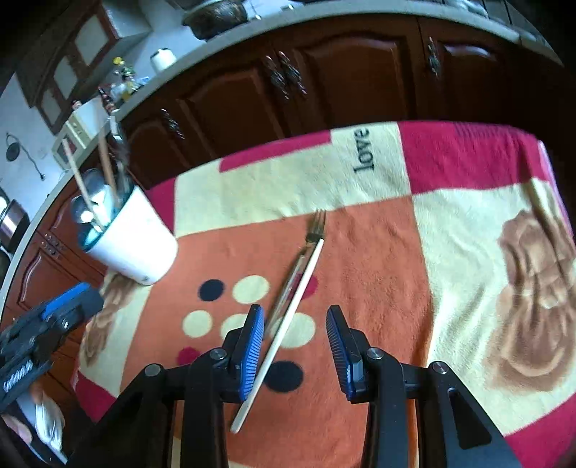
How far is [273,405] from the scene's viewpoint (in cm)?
14.8

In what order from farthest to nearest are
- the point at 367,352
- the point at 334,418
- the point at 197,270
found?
the point at 197,270, the point at 334,418, the point at 367,352

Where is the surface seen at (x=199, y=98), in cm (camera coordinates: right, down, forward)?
(-28.2, -49.2, 52.3)

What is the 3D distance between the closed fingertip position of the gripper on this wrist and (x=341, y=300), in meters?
0.068

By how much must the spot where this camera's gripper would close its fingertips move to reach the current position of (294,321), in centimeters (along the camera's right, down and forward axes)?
(0.3, 1.9, 5.7)

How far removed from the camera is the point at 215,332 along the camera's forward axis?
204 mm

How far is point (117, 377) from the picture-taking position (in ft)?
0.668

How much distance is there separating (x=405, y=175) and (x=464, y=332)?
172mm

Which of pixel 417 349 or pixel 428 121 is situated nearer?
pixel 417 349

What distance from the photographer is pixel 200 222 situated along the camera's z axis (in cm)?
30.5

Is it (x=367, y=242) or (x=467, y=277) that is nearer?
(x=467, y=277)

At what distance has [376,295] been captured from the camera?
0.174 m

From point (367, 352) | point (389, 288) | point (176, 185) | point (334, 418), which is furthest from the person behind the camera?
point (176, 185)

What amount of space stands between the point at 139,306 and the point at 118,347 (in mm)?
74

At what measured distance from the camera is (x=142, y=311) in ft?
0.844

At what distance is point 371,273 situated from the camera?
0.187m

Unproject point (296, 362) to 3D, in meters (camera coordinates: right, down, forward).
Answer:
(0.005, 0.085, 0.165)

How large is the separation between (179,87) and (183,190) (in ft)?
1.594

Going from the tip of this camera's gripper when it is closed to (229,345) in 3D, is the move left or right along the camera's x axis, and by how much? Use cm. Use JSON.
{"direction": "left", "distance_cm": 2.7}

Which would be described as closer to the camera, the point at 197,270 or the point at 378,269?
the point at 378,269

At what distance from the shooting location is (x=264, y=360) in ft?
0.560

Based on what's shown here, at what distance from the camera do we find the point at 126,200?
8.12 inches

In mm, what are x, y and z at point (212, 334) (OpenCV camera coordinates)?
(-78, 78, 203)

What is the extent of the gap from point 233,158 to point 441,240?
0.916 ft

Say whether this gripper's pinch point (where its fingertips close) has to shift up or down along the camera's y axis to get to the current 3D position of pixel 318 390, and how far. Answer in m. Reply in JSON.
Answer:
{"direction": "down", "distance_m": 0.065}

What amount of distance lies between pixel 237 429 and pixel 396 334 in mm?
152

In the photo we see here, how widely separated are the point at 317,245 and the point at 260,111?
1.843 feet
